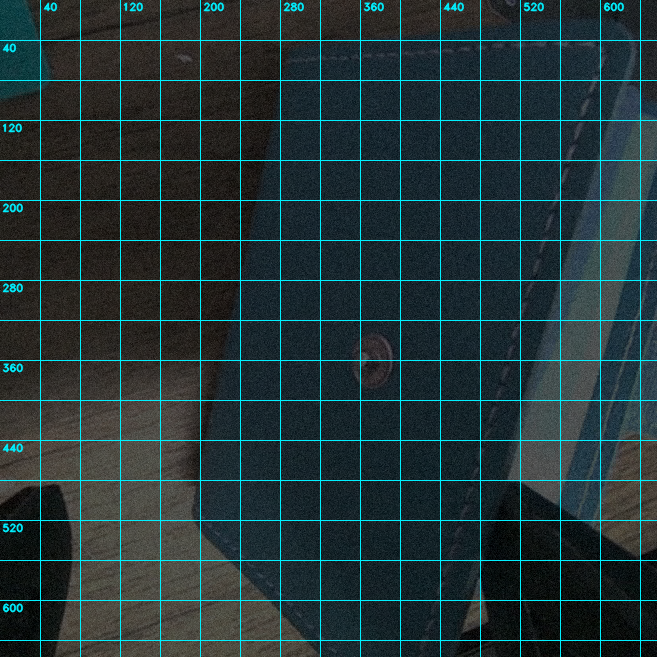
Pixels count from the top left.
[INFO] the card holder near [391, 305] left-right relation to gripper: right
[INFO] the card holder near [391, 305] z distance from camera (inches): 3.9
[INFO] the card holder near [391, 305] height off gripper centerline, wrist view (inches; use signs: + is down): -1.1
